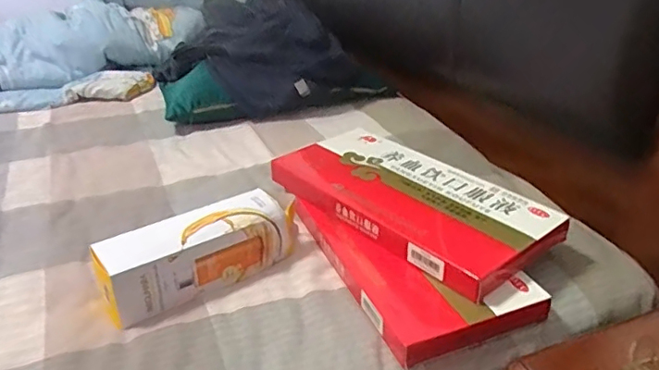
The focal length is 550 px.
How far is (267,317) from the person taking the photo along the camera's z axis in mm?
535

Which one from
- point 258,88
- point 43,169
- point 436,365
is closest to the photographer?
point 436,365

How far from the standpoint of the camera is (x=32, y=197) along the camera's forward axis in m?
0.73

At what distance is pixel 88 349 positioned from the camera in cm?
49.7

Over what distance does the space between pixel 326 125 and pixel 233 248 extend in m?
0.47

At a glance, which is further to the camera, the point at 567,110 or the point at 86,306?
the point at 567,110

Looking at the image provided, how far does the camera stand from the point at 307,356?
491mm

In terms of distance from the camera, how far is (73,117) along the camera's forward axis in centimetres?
100.7

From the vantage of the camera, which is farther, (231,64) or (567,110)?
(231,64)

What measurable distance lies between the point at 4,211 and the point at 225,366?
413 millimetres

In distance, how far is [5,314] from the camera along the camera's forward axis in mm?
531

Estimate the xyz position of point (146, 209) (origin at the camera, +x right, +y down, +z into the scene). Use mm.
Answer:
(-242, 32, 728)

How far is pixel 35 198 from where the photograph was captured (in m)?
0.73

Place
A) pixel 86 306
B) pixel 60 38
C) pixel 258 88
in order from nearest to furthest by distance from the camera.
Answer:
pixel 86 306 < pixel 258 88 < pixel 60 38

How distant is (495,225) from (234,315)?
28.7cm

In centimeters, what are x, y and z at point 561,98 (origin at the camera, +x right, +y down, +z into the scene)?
(36.9, -13.8, 87.8)

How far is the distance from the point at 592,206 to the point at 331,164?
1.522 feet

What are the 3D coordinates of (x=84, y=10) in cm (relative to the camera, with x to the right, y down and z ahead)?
(-52.3, -37.2, 117.6)

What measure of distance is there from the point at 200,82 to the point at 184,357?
59.6 cm

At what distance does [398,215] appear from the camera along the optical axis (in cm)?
60.4

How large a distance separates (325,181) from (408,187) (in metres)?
0.10

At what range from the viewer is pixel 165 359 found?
1.565 feet

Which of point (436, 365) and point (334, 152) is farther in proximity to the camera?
point (334, 152)
